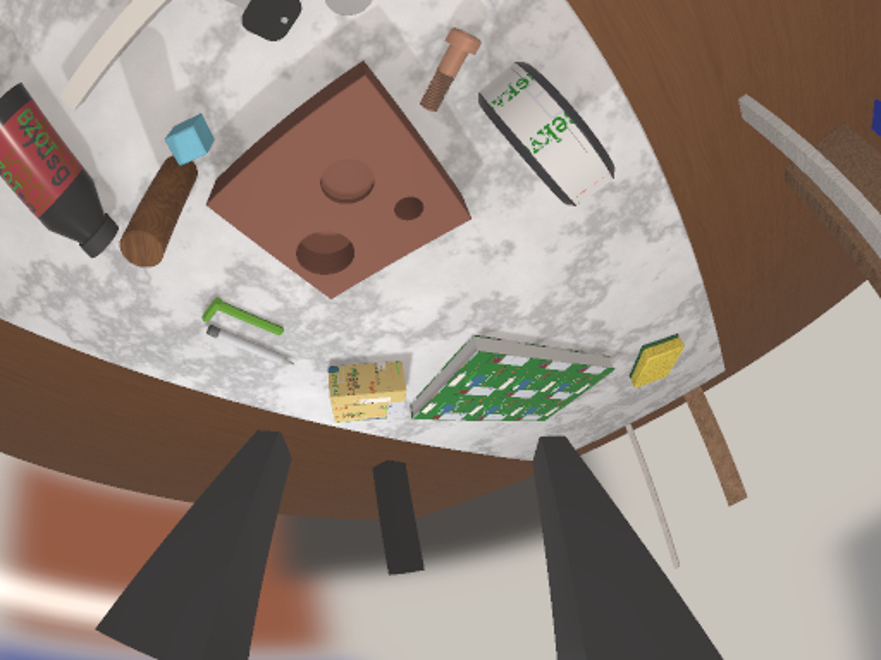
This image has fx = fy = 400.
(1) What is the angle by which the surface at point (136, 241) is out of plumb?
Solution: 88°
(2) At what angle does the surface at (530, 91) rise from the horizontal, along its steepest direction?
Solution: 65°
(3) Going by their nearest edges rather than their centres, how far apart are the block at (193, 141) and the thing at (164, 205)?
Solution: 0.4 centimeters
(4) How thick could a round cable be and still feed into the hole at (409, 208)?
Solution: 1.9 centimeters
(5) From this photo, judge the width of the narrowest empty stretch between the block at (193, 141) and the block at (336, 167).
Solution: 2.0 centimeters
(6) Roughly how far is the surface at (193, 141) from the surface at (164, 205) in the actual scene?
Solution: 4.0 centimeters
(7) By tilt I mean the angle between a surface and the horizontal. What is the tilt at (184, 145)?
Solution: 0°
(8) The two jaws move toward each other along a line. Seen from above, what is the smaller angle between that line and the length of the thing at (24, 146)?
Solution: 78°
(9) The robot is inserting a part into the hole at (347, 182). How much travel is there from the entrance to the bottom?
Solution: 0.5 centimeters
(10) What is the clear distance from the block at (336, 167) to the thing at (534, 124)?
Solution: 4.0 centimeters
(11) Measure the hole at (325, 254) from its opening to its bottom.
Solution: 2.2 centimeters
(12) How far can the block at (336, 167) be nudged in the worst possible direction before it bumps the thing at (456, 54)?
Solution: 1.2 centimeters
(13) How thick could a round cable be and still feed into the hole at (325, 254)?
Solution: 4.0 centimeters
